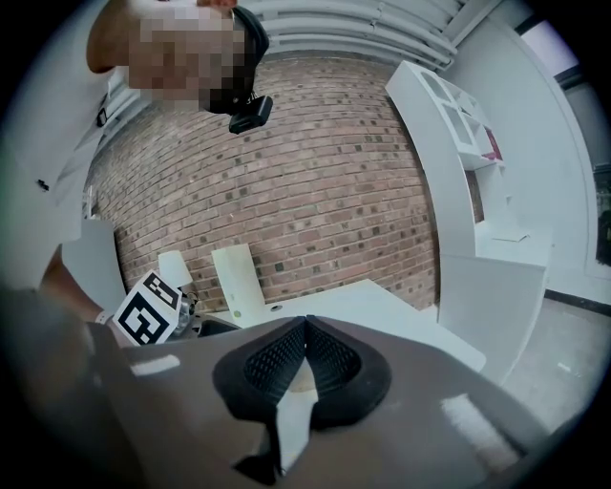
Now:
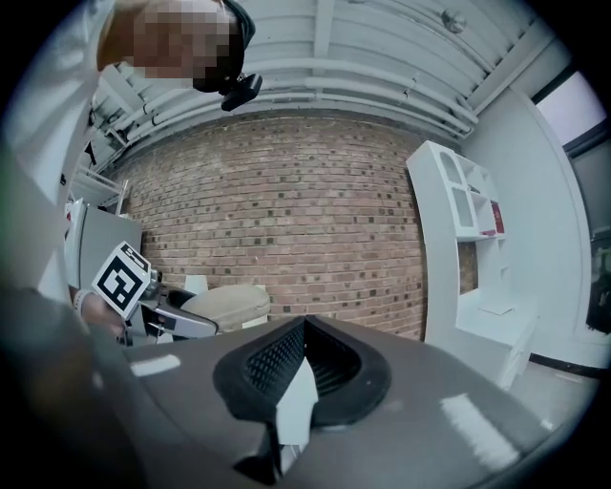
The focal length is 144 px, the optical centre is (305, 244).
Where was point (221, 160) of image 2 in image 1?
[177, 126]
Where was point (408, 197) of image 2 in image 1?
[394, 123]
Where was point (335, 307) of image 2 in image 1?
[335, 253]
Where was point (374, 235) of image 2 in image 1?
[365, 164]
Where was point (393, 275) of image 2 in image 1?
[395, 208]
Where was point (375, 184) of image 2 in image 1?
[355, 112]
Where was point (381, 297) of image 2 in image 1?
[386, 235]
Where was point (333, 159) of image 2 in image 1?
[302, 93]
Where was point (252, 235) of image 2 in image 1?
[222, 191]
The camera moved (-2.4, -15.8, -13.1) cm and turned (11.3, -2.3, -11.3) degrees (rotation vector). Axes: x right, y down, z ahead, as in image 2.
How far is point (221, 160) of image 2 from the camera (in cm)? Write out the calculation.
In image 1: (177, 126)
Lens distortion: too large to triangulate
Estimated depth: about 91.4 cm
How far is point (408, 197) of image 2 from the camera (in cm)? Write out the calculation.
In image 1: (394, 123)
Lens distortion: too large to triangulate
Estimated depth: about 92.5 cm
